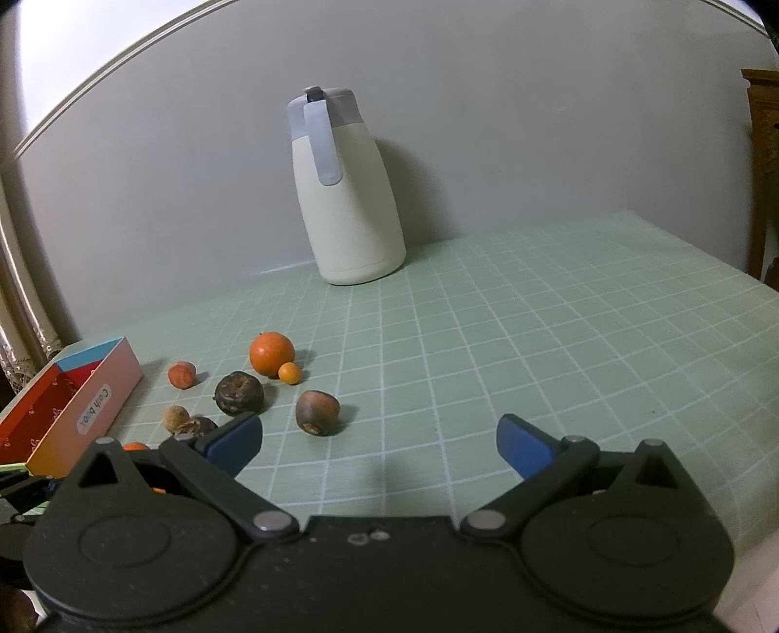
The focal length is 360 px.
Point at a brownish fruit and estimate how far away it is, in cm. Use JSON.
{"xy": [317, 409], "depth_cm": 23.9}
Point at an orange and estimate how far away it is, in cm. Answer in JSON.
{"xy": [271, 350], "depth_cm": 31.5}
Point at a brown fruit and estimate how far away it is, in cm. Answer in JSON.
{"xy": [182, 372], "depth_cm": 34.2}
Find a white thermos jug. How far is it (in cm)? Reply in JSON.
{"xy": [344, 194], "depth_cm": 42.9}
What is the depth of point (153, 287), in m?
0.645
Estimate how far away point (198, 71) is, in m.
0.451
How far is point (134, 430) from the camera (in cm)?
30.0
